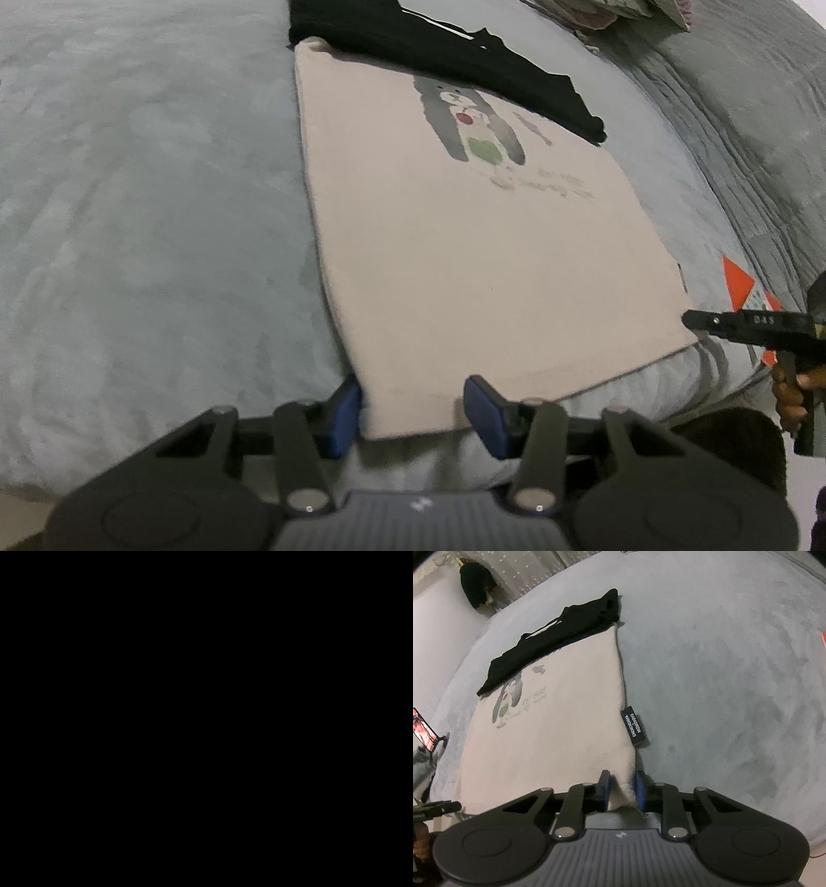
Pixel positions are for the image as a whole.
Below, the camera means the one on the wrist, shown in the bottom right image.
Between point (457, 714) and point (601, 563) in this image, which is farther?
point (601, 563)

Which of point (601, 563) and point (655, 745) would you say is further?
point (601, 563)

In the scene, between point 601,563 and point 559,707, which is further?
point 601,563

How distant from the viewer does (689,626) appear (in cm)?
22.1

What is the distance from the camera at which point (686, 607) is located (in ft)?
0.804

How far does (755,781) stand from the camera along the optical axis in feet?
0.401

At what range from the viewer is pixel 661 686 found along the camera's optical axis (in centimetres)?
19.7

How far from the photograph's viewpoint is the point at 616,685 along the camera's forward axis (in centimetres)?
22.0

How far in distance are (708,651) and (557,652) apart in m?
0.258

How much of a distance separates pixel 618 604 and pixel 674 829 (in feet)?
1.248

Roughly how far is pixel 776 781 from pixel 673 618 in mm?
247

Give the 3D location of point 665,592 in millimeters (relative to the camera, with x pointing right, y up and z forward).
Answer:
(85, 256, 290)

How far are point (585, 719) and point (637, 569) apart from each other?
512 mm

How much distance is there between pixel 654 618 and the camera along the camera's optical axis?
0.259 meters

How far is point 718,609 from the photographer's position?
21.5 centimetres

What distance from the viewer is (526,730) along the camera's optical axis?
0.261 meters

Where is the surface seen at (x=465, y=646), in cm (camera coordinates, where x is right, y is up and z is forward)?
(-208.2, 110.4, 177.8)
